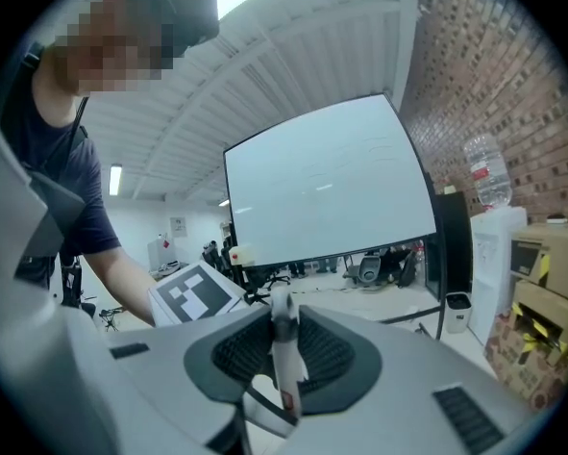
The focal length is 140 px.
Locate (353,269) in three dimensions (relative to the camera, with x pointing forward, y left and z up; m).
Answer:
(1.990, -1.035, -0.634)

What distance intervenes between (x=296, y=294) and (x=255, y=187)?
1899 mm

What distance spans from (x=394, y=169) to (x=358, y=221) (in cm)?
32.8

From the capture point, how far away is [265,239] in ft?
2.769

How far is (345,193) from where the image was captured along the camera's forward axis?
2.240ft

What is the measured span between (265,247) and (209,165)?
9.539 feet

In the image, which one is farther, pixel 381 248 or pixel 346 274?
pixel 346 274

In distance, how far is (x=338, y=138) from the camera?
2.240 ft

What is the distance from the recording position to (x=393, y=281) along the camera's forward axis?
1668mm

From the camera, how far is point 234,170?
36.41 inches

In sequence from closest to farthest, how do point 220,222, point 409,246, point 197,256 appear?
point 409,246 → point 197,256 → point 220,222

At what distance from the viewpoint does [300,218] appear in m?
0.768

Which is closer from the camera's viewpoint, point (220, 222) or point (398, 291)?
point (398, 291)

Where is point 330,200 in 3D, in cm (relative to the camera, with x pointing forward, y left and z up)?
(71.1, -23.5, 13.8)

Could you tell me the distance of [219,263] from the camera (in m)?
3.156

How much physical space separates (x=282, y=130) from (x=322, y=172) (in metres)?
0.388

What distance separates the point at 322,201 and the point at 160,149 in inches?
97.64

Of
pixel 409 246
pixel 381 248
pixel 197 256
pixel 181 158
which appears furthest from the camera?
pixel 197 256

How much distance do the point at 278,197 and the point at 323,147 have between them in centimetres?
37.5

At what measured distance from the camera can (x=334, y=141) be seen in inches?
27.23

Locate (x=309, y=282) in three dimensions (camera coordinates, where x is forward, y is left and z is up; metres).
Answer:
(2.603, -0.489, -1.037)

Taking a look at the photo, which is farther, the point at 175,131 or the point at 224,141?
the point at 224,141

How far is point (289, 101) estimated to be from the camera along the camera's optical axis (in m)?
1.718
